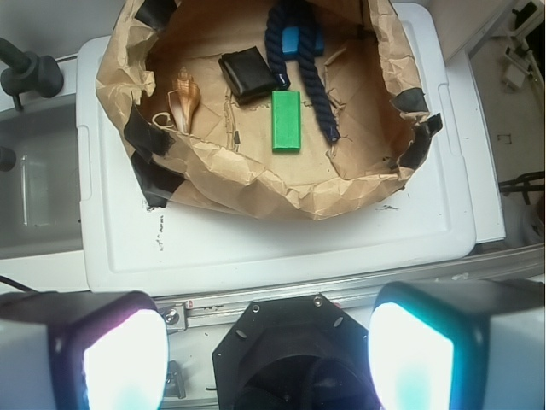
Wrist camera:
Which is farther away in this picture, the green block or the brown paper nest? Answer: the green block
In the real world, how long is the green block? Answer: 6.3 centimetres
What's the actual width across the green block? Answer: 3.0 centimetres
